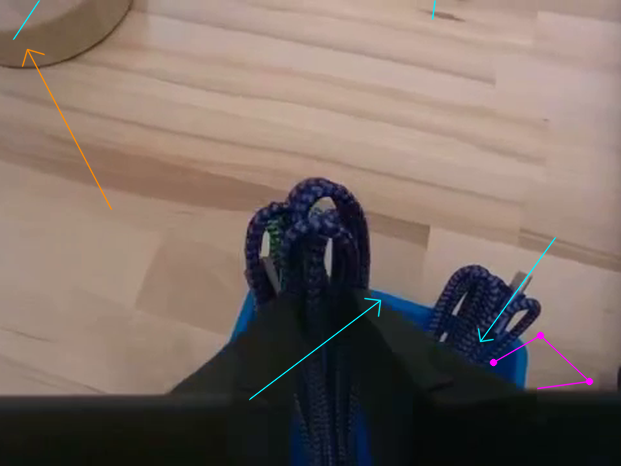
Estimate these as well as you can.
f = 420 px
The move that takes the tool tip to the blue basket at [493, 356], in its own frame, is 66 mm to the right, 39 mm down and 32 mm forward.
